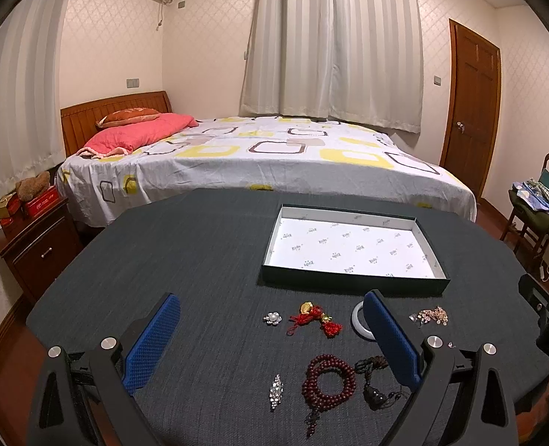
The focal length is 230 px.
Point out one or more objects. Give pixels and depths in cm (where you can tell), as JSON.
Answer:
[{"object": "table", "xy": [194, 250], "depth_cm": 41.9}, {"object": "small crystal pin", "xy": [276, 392], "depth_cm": 19.7}, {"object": "red bead bracelet", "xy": [329, 379]}, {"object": "pearl flower brooch", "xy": [273, 318], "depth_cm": 28.4}, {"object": "red tassel charm", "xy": [316, 318], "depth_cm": 28.6}]

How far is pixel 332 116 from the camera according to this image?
1.821 metres

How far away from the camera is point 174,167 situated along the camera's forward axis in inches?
29.85

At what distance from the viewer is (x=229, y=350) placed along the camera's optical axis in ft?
0.801

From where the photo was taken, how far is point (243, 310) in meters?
0.300

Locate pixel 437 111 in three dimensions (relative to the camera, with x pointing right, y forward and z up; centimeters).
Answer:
(158.6, 159.2, 110.4)

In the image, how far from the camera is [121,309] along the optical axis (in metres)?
0.277

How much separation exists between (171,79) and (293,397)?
256.2 centimetres

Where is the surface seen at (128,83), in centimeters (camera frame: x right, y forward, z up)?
(-125.0, 138.0, 122.5)

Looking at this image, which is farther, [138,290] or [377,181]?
[377,181]

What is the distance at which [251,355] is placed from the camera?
240mm

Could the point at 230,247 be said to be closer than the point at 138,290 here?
No

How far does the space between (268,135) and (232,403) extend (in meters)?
1.138

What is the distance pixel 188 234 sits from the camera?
470mm

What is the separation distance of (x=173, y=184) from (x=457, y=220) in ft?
3.234

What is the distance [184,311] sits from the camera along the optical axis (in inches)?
11.48

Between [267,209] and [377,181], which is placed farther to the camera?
[377,181]

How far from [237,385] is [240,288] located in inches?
6.12
